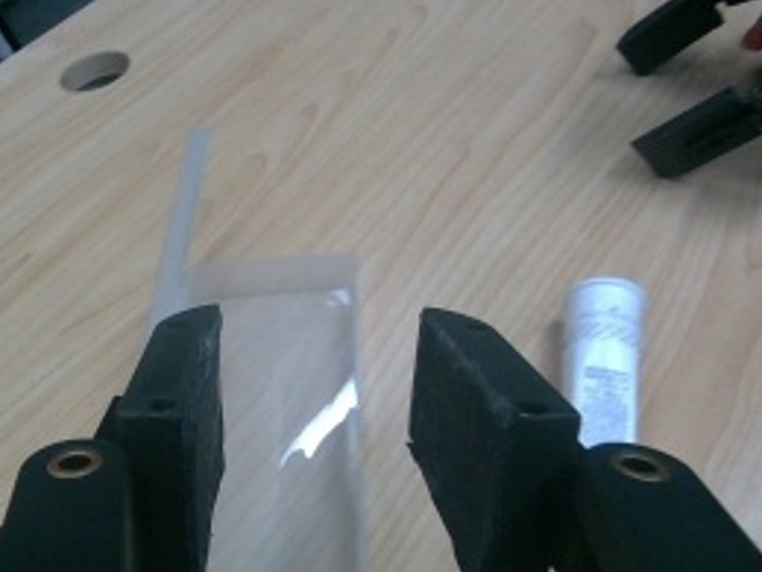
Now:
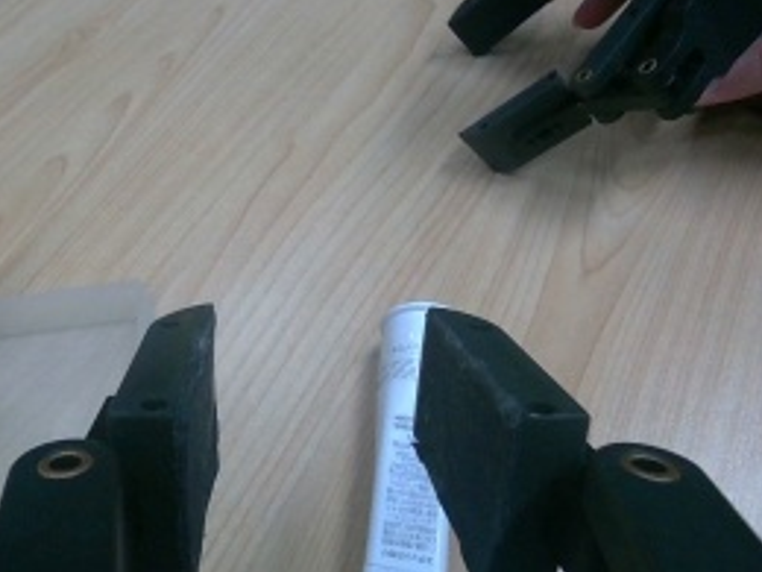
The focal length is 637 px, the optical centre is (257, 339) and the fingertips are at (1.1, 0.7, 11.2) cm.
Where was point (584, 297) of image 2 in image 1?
[750, 287]
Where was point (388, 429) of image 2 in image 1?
[578, 379]
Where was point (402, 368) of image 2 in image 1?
[590, 330]
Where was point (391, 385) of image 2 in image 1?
[579, 344]
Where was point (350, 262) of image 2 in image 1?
[527, 249]
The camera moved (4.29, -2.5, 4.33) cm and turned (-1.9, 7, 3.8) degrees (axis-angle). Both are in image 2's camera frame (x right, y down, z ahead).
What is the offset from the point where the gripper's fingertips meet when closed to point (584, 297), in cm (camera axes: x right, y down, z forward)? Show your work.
Same point in image 1: (750, 287)
Lens distortion: small
Corrected for the turn = (750, 287) rotated by (1.9, -7, -3.8) degrees = (633, 243)
Parallax in y = 243 - 297 = -54 px
Pixels from centre = 243 - 339 = -96 px
Depth = (focal length * move down - pixels from centre * move ahead) / parallax = (637 * (-2.5) - (-96) * 4.33) / (-54) = (-1592.5 - (-415.68)) / (-54) = -1176.82 / (-54) = 21.8 cm
Right of the camera = (x - centre x) * depth / focal length = (584 - 257) * 21.8 / 637 = 11.2 cm
Down from the camera = (y - centre y) * depth / focal length = (297 - 339) * 21.8 / 637 = -1.4 cm
Offset = (right, down, depth) - fingertips = (11.2, -1.4, 21.8) - (1.1, 0.7, 11.2) = (10.1, -2.1, 10.6) cm
Would the fingertips close on that exact spot? no
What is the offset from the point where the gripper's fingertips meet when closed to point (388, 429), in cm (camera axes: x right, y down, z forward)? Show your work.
Same point in image 1: (578, 379)
Lens distortion: small
Corrected for the turn = (578, 379) rotated by (1.9, -7, -3.8) degrees = (487, 339)
Parallax in x = 487 - 388 = 99 px
Pixels from centre = 487 - 257 = 230 px
Depth = (focal length * move right - pixels from centre * move ahead) / parallax = (637 * 4.29 - 230 * 4.33) / 99 = (2732.73 - 995.9) / 99 = 1736.83 / 99 = 17.5 cm
Right of the camera = (x - centre x) * depth / focal length = (388 - 257) * 17.5 / 637 = 3.6 cm
Down from the camera = (y - centre y) * depth / focal length = (429 - 339) * 17.5 / 637 = 2.5 cm
Offset = (right, down, depth) - fingertips = (3.6, 2.5, 17.5) - (1.1, 0.7, 11.2) = (2.5, 1.8, 6.3) cm
Would the fingertips close on that exact spot? no
